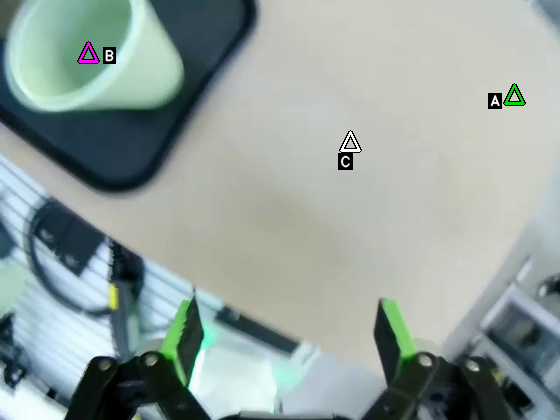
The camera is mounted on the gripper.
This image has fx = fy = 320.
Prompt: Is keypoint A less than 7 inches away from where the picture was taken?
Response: no

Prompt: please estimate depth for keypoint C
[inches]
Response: 12.1 inches

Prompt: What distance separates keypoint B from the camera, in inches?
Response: 7.6 inches

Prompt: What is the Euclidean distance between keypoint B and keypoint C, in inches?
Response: 10.0 inches

